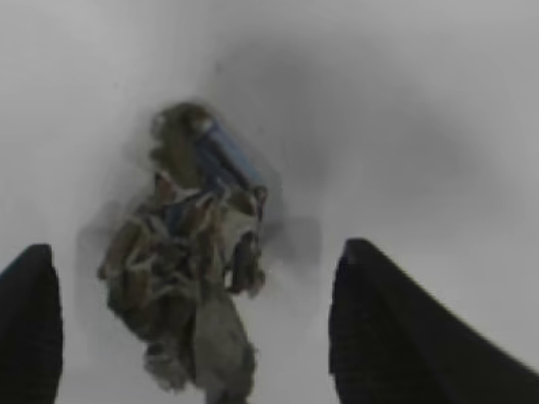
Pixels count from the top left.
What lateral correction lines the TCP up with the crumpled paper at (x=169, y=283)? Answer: left: 0.4 centimeters
